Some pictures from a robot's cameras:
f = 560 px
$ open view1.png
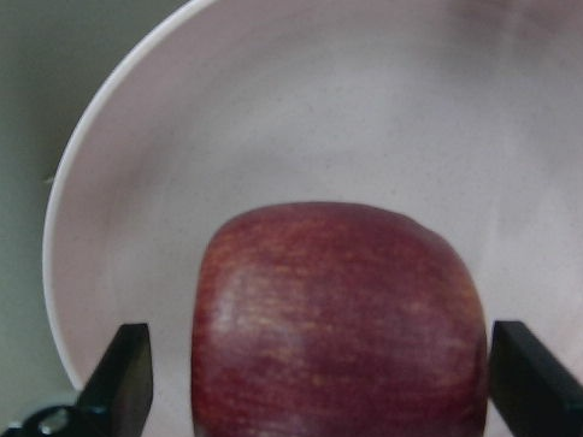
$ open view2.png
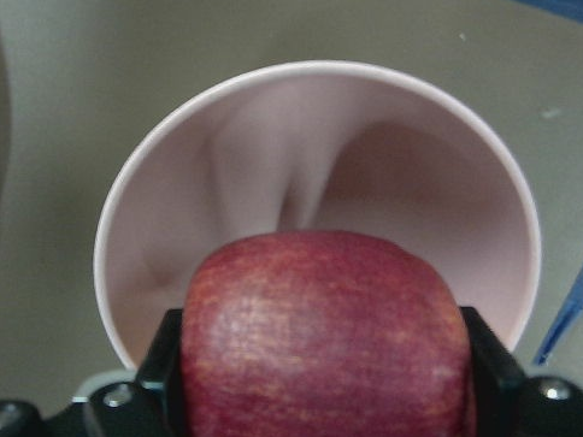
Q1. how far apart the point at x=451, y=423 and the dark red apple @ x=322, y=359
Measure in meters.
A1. 0.031 m

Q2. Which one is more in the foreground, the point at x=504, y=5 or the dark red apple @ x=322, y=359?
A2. The dark red apple @ x=322, y=359

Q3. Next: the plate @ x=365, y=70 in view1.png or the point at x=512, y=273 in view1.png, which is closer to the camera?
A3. The plate @ x=365, y=70 in view1.png

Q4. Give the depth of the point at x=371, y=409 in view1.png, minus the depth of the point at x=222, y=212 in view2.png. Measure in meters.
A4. -0.087 m

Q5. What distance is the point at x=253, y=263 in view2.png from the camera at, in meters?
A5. 0.135 m

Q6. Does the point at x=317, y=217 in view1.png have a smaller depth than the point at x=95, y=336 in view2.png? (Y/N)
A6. Y

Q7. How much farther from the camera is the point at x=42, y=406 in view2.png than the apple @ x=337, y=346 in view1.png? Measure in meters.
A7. 0.116 m

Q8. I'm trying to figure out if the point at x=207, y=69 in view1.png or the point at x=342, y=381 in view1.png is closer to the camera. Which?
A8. The point at x=342, y=381 in view1.png

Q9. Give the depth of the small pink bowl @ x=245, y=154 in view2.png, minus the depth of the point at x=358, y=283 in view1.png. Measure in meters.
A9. 0.075 m

